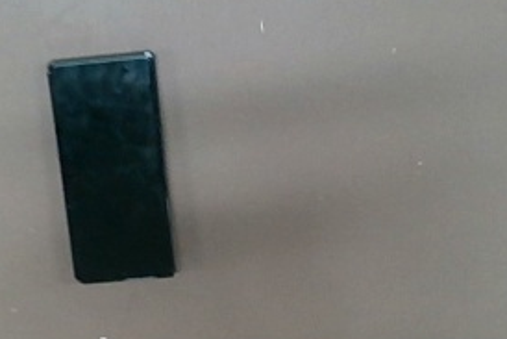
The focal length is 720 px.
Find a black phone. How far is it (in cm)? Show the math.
Position in the image: (106, 106)
Endpoints: (100, 57), (122, 278)
Size in pixels = √((122 − 100)² + (278 − 57)²) = 222 px
Actual size ≈ 15.6 cm
Depth = focal length × actual size / size in pixels = 720 × 15.6 / 222 = 50.6 cm
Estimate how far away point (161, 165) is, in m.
0.491
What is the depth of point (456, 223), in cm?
50.5
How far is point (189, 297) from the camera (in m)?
0.521
